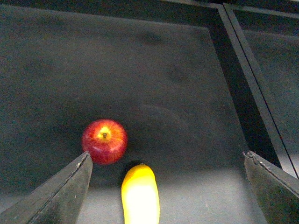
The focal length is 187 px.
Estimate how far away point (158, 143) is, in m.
0.384
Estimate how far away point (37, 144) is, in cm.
34.5
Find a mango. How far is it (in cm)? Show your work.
Pixel: (140, 196)
Edge pixels: (121, 196), (158, 192)
Apparent size = √((158 − 121)² + (196 − 192)²) = 37 px
Real size ≈ 5.9 cm
Depth = focal length × real size / apparent size = 187 × 5.9 / 37 = 29.8 cm
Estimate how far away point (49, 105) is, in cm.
38.7
